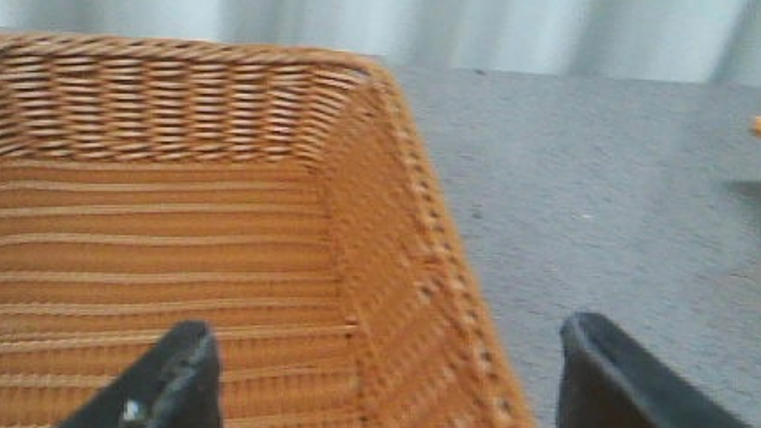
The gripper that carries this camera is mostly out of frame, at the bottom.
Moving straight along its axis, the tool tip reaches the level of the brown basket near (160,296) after 24.2 cm.
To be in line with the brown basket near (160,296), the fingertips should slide 9.6 cm left.
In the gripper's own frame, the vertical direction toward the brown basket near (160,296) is down.
